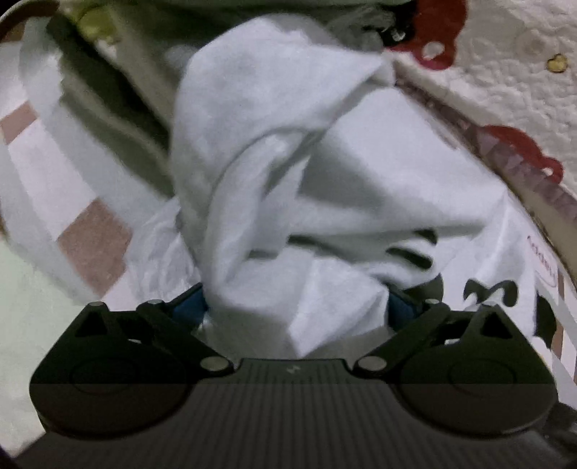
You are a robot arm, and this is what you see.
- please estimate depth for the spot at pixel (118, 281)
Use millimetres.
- I'd estimate 143 mm.
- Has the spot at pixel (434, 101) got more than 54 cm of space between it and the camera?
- nope
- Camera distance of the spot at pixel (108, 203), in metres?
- 0.164 m from the camera.
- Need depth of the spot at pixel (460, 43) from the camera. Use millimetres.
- 287 mm.
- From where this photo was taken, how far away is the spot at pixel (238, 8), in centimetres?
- About 11.7 cm from the camera.
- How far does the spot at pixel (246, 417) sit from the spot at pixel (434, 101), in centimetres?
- Looks like 49.4 cm.
